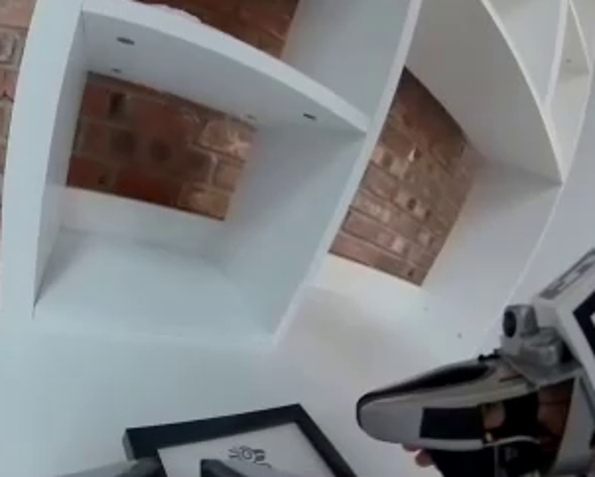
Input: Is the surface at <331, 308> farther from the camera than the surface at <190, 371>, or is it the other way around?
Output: The surface at <331, 308>
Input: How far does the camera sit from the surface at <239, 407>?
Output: 8 inches
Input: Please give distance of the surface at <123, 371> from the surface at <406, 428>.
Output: 8 inches
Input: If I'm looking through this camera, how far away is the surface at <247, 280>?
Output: 16 inches
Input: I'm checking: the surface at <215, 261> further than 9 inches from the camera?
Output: Yep
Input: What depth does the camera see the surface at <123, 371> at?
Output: 7 inches
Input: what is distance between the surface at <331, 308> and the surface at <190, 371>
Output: 16 inches
